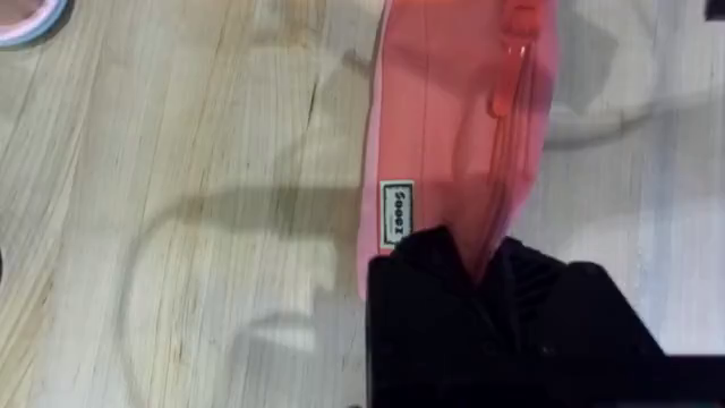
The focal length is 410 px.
**Question:** what depth is the spot at (35, 217) at
Roughly is fine.
**Answer:** The camera sees the spot at (35, 217) at a depth of 10 in.

**Question:** Compare the depth of the small white label located at (398, 213) and the spot at (236, 119). Which is farther?
**Answer:** From the camera's viewpoint, the farther of the small white label located at (398, 213) and the spot at (236, 119) is the spot at (236, 119).

**Question:** Which is farther away in this picture, the spot at (182, 27) or the spot at (380, 119)?
**Answer:** In this photo, of the spot at (182, 27) and the spot at (380, 119), the more distant one is the spot at (182, 27).

**Question:** Find the depth of the spot at (687, 65). Roughly is fine.
**Answer:** The spot at (687, 65) lies at roughly 11 in from the camera.

**Question:** What's the camera depth reading for the spot at (172, 232)? Roughly is fine.
**Answer:** The distance between the camera and the spot at (172, 232) comes out to 10 in.

